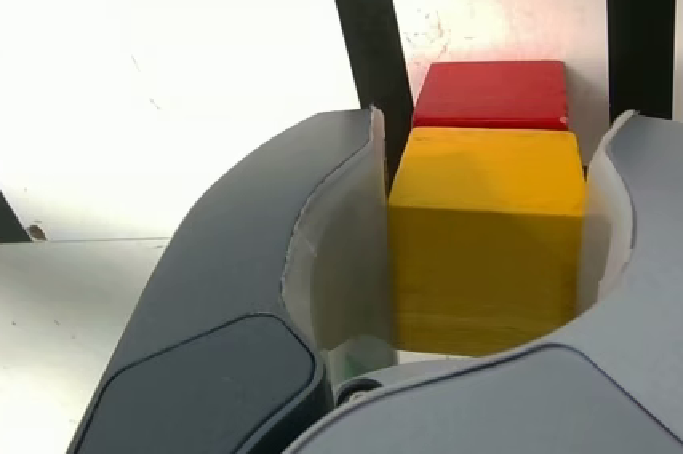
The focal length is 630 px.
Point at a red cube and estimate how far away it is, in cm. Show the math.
Position in the image: (485, 93)
Edges: (419, 95), (565, 95)
Span in pixels = 565 - 419 = 146 px
Real span ~ 3.9 cm
Depth = focal length * real span / span in pixels = 630 * 3.9 / 146 = 16.8 cm
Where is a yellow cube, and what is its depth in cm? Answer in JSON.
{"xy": [488, 203], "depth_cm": 12.1}
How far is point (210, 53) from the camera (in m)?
0.212
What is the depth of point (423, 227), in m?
0.123
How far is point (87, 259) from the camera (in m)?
0.281
